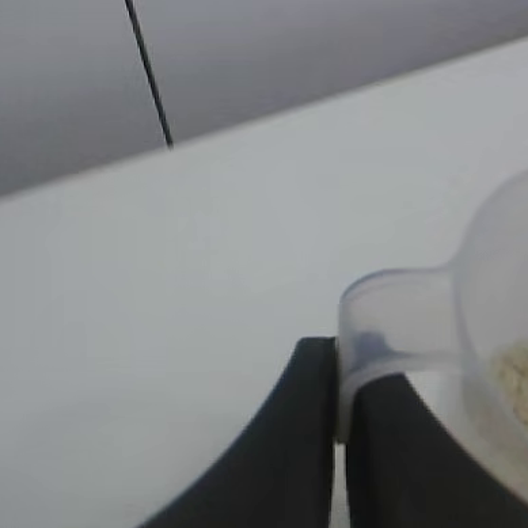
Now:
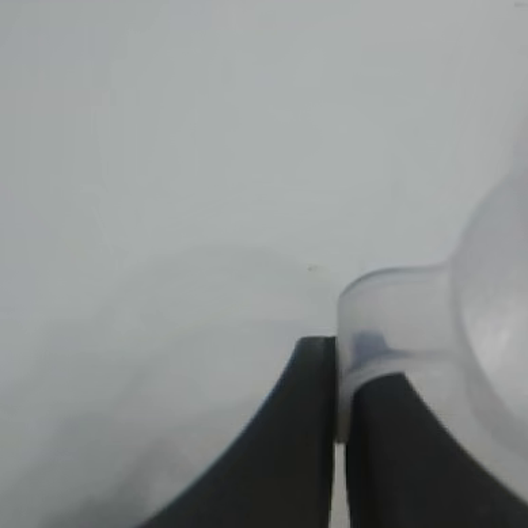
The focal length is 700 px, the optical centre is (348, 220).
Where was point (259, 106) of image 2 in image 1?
[217, 302]
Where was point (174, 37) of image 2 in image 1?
[125, 240]
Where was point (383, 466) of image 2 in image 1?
on the gripper
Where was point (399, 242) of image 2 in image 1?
hidden
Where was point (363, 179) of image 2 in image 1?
hidden
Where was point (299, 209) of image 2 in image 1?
hidden
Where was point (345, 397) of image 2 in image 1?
on the gripper
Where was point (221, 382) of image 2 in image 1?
out of view
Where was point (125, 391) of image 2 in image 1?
out of view
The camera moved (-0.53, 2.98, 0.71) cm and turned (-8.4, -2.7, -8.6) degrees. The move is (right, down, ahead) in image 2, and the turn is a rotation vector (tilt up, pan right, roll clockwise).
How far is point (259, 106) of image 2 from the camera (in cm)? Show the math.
Match in image 1: (217, 302)
Lens distortion: small
Without the rotation = (217, 302) rotated by (8.4, 2.7, 8.6) degrees = (248, 181)
Shift in y = 181 - 106 = 75 px
Pixels from centre = 181 - 220 = -39 px
Depth = (focal length × move down - pixels from centre × move ahead) / shift = (700 × 2.98 - (-39) × 0.71) / 75 = (2086 - (-27.69)) / 75 = 2113.69 / 75 = 28.2 cm
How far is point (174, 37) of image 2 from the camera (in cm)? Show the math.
Match in image 1: (125, 240)
Lens distortion: small
Without the rotation = (125, 240) rotated by (8.4, 2.7, 8.6) degrees = (166, 107)
Shift in y = 107 - 37 = 70 px
Pixels from centre = 107 - 220 = -113 px
Depth = (focal length × move down - pixels from centre × move ahead) / shift = (700 × 2.98 - (-113) × 0.71) / 70 = (2086 - (-80.23)) / 70 = 2166.23 / 70 = 30.9 cm
